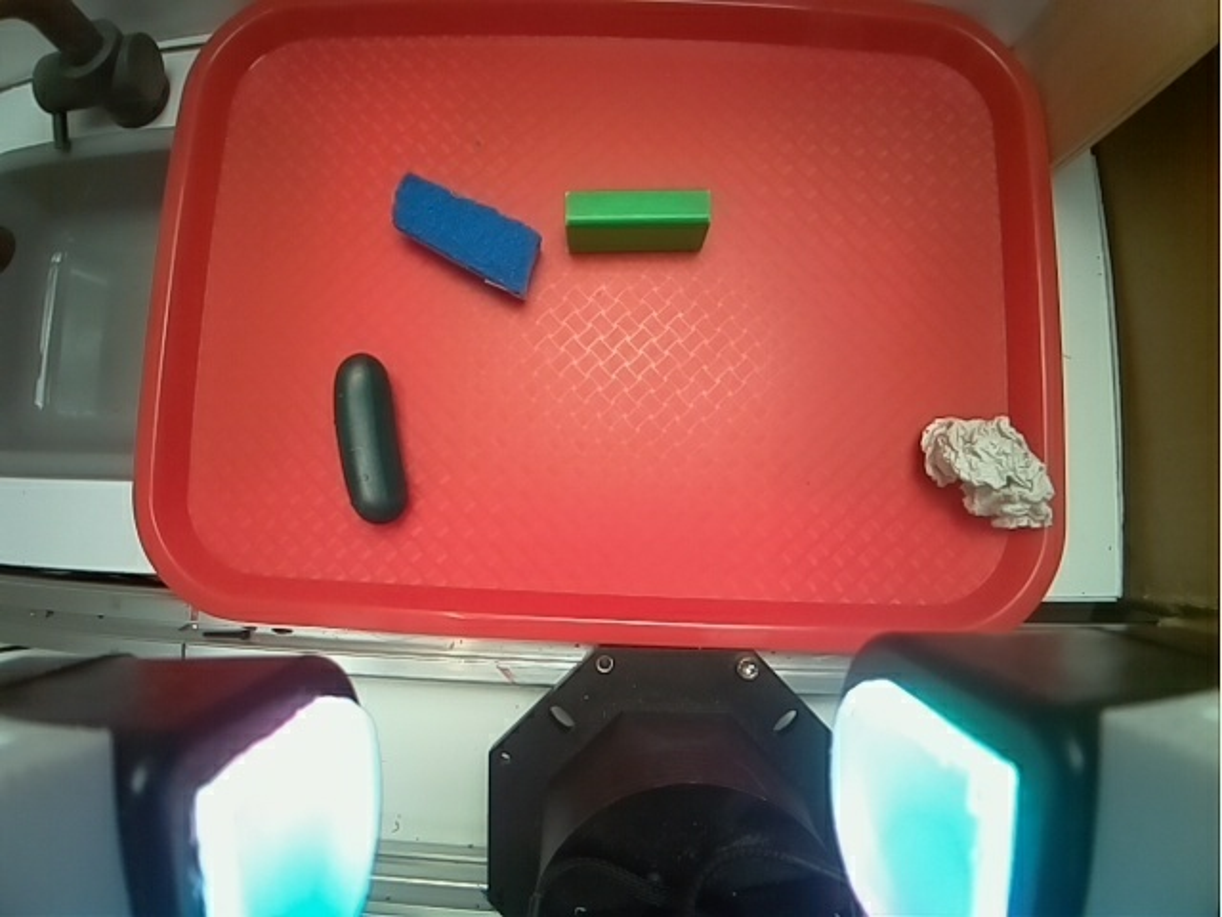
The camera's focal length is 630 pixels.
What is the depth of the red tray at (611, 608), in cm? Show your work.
Physical span ≈ 42.2 cm
Opposite edges: (149, 326), (1058, 326)
Span in the image = 1058 - 149 = 909 px
Distance from the camera = focal length * physical span / span in the image = 630 * 42.2 / 909 = 29.2 cm
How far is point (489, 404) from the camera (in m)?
0.291
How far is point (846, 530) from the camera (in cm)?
28.3
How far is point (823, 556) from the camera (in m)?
0.282
